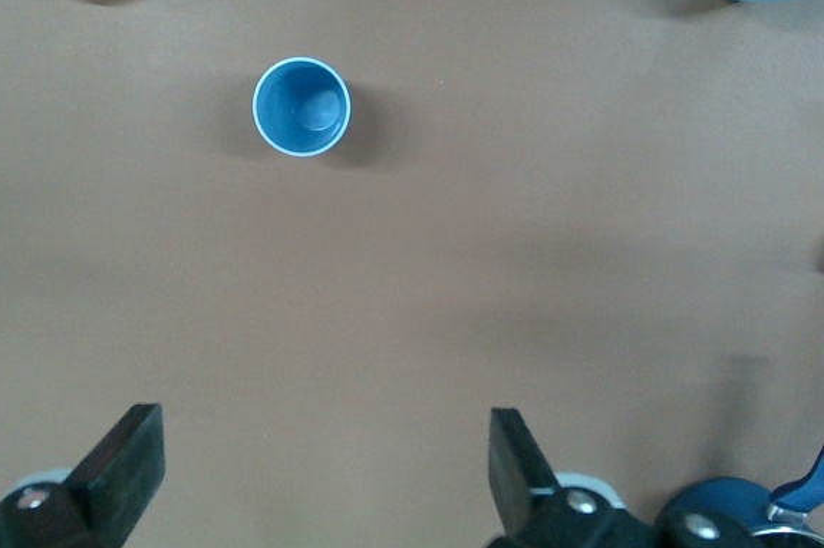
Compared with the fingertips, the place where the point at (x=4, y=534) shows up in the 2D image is lower.
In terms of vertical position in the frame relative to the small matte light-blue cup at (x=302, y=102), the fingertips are further down.
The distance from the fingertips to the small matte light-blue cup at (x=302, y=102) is 0.424m.
